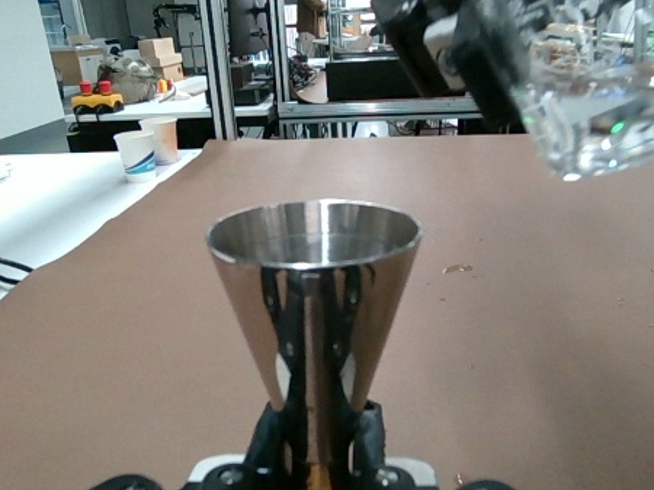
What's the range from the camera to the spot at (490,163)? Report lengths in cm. 99.4
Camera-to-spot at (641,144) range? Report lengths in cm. 19.8
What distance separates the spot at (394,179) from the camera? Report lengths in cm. 92.7
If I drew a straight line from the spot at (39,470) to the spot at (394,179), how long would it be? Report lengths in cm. 68.5
